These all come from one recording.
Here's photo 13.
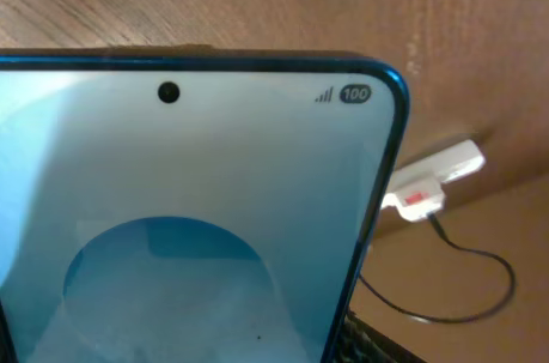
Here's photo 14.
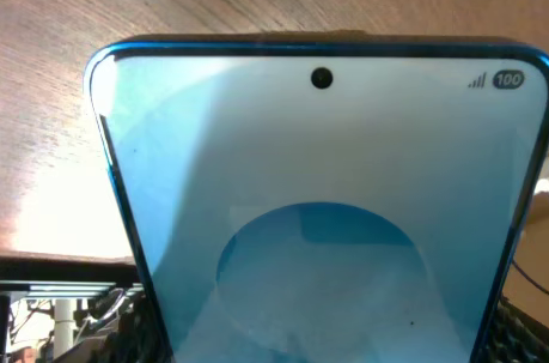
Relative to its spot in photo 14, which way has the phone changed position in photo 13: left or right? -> left
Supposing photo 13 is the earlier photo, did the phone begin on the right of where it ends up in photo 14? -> no
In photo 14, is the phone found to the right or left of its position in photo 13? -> right
